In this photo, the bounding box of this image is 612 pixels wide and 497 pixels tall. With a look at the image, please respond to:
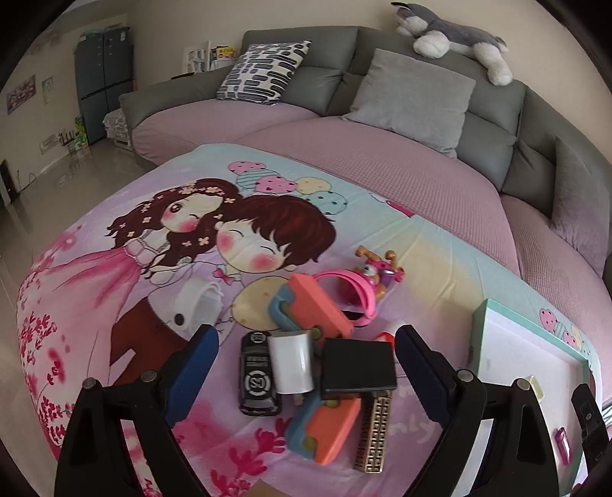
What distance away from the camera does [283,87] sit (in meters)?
0.809

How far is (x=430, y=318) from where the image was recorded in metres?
0.220

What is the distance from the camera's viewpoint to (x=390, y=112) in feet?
1.993

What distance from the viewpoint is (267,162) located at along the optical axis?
1.335 feet

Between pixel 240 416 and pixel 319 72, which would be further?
pixel 319 72

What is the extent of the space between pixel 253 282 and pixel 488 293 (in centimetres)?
30.2

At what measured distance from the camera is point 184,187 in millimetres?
325

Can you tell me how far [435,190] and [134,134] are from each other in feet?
4.247

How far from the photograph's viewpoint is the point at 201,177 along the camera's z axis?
0.346 meters

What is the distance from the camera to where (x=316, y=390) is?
157 millimetres

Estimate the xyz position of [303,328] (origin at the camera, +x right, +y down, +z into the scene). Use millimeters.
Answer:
(-2, 54, 191)

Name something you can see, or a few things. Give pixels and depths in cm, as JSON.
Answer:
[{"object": "pink watch", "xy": [352, 294], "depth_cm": 20.8}, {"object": "black toy car", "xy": [258, 377], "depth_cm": 15.1}, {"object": "white charger", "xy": [292, 361], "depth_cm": 14.7}, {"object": "white cup", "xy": [191, 306], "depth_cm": 16.6}, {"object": "black box", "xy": [358, 365], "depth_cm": 14.3}, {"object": "cartoon tablecloth", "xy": [153, 237], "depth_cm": 26.1}]

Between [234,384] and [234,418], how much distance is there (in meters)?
0.030

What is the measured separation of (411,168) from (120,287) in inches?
22.71

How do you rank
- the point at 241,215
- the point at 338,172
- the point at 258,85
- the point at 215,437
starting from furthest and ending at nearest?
the point at 258,85 > the point at 338,172 > the point at 241,215 > the point at 215,437

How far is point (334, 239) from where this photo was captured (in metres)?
0.281

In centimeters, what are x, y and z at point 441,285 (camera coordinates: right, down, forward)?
(16.4, 2.7, 24.9)

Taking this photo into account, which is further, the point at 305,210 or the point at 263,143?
the point at 263,143
